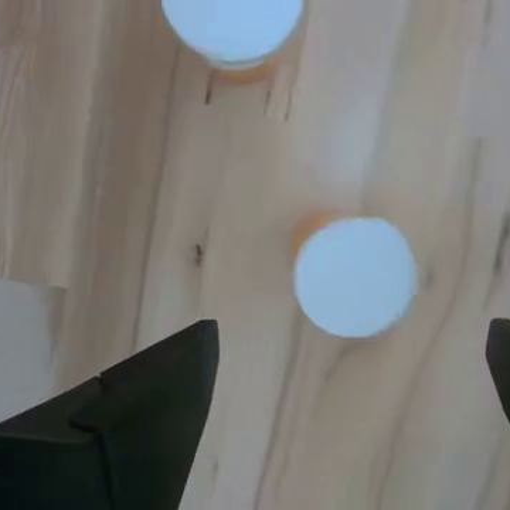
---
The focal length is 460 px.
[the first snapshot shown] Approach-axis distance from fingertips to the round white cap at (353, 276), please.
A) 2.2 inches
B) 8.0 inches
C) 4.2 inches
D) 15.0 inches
A)
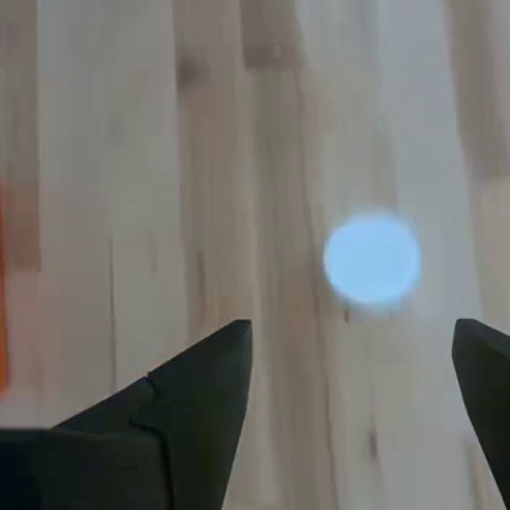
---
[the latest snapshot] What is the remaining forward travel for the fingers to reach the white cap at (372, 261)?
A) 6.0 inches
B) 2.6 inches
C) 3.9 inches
C)
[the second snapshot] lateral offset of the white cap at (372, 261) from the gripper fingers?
right: 0.7 inches
